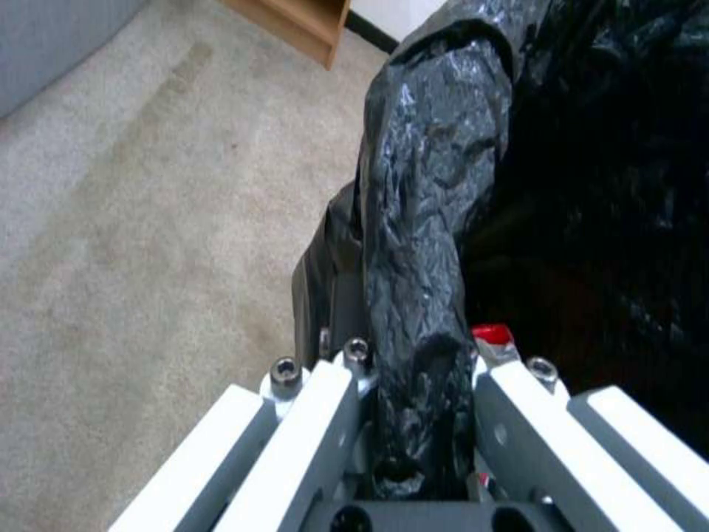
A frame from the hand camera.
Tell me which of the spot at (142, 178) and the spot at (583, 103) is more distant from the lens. the spot at (142, 178)
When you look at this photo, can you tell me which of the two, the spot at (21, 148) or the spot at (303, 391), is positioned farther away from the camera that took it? the spot at (21, 148)
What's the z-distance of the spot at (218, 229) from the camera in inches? roughly 23.8 in
